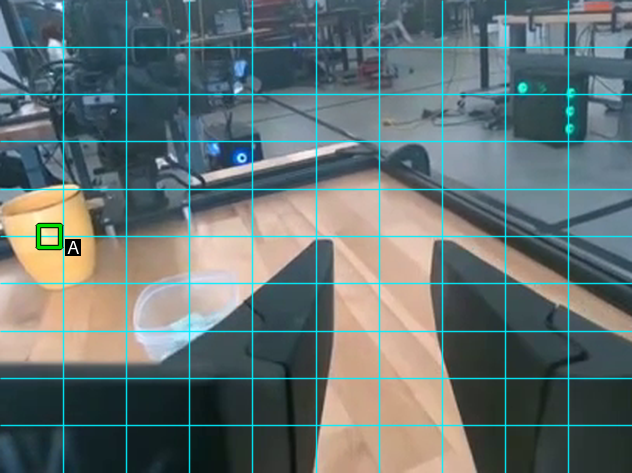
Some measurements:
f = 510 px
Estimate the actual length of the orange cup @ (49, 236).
around 124 millimetres

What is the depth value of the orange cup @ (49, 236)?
around 544 millimetres

